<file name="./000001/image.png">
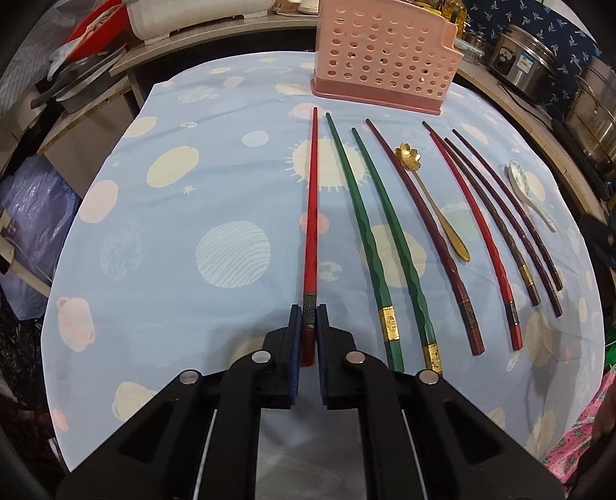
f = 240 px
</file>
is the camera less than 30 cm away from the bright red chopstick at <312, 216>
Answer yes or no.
yes
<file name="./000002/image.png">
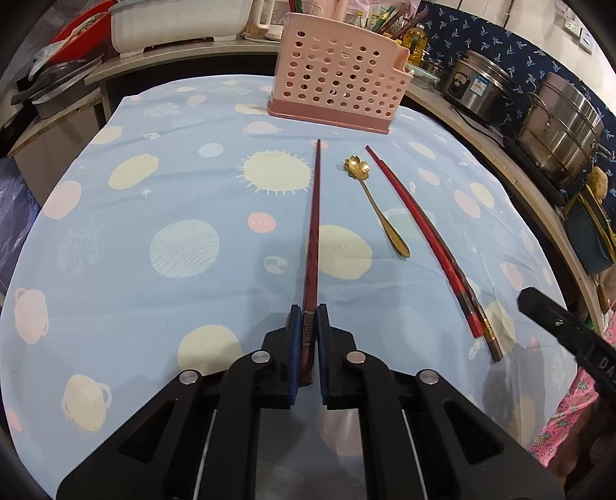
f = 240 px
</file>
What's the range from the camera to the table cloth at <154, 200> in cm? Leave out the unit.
15.2
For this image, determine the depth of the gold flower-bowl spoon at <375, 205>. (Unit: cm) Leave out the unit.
20.1
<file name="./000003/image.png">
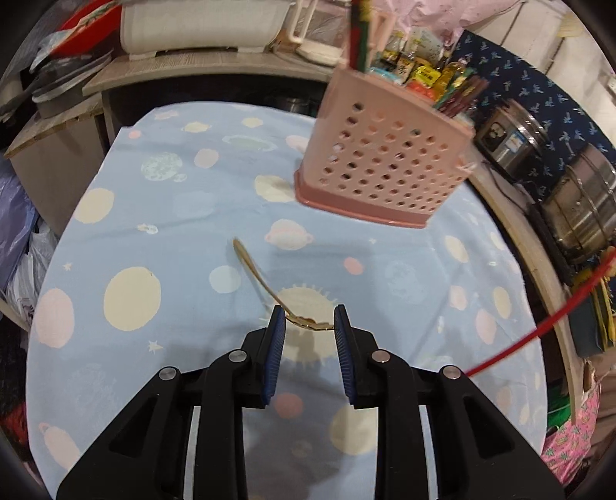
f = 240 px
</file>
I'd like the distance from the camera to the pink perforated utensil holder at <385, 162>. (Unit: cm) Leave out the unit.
20.3
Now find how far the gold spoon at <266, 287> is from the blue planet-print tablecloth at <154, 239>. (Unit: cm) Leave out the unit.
10.6
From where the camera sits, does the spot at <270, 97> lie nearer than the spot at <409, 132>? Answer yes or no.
no
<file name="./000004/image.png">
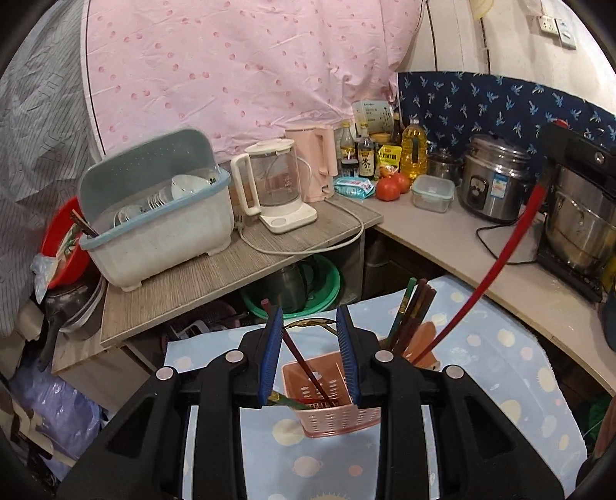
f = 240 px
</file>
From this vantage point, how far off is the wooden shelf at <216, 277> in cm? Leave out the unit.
49.4
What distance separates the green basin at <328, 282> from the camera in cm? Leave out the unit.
80.7
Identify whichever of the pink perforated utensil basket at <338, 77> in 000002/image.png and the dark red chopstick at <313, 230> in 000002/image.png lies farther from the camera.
pink perforated utensil basket
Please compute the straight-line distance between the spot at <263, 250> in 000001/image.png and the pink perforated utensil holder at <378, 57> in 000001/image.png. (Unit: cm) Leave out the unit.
24.7
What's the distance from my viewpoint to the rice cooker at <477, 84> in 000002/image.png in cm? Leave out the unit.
50.7
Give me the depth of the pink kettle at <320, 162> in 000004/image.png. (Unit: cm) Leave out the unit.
67.9
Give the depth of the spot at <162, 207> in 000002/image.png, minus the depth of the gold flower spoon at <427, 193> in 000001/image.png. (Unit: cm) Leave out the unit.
-2.8
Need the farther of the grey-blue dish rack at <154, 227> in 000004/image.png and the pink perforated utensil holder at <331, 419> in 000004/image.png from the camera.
grey-blue dish rack
